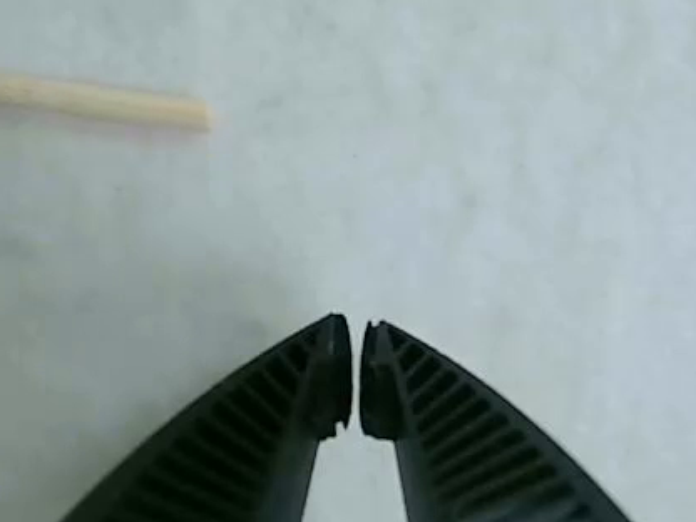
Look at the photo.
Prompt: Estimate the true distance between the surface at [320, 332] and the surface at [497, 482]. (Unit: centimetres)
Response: 4.6 cm

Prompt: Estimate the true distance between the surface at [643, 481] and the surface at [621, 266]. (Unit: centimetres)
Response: 6.5 cm

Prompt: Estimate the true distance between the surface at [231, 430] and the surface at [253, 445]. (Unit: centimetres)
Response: 0.4 cm

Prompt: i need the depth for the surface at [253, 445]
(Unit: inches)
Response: 4.0 in

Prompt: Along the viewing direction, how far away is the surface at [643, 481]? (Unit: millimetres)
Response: 223 mm

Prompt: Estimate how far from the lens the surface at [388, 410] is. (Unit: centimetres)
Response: 12.0 cm

